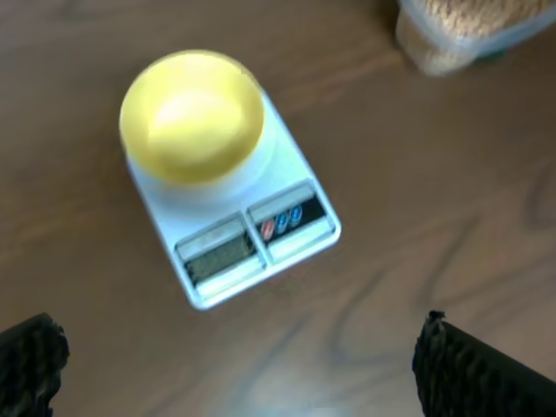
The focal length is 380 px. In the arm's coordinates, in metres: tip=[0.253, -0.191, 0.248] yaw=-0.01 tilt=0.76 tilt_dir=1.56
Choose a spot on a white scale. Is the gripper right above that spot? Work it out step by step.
White scale: pixel (242, 226)
Where the gripper would land: (242, 332)
Offset right in the image: about -0.001 m
Offset up in the image: about 0.092 m
Image right, in the arm's axes = (cos(yaw), sin(yaw)) = (cos(-0.01), sin(-0.01)) = (1.000, -0.010)
Image up, in the arm's axes = (-sin(yaw), cos(yaw)) = (0.010, 1.000)
Move = offset right * image right + offset up * image up = -0.001 * (1.000, -0.010) + 0.092 * (0.010, 1.000) = (0.000, 0.092) m
New position = tip + move = (0.253, -0.191) + (0.000, 0.092) = (0.253, -0.099) m
Distance to move = sqrt(0.000^2 + 0.092^2) = 0.092 m
Lined up (within 0.02 m)? 0.092 >= 0.02, so no
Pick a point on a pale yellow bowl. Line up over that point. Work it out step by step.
Pale yellow bowl: pixel (192, 103)
Where the gripper would land: (242, 332)
Offset right in the image: about -0.048 m
Offset up in the image: about 0.200 m
Image right, in the arm's axes = (cos(yaw), sin(yaw)) = (cos(-0.01), sin(-0.01)) = (1.000, -0.010)
Image up, in the arm's axes = (-sin(yaw), cos(yaw)) = (0.010, 1.000)
Move = offset right * image right + offset up * image up = -0.048 * (1.000, -0.010) + 0.200 * (0.010, 1.000) = (-0.046, 0.200) m
New position = tip + move = (0.253, -0.191) + (-0.046, 0.200) = (0.207, 0.009) m
Distance to move = sqrt((-0.046)^2 + 0.200^2) = 0.205 m
Lined up to begin with (within 0.02 m)? 0.205 >= 0.02, so no
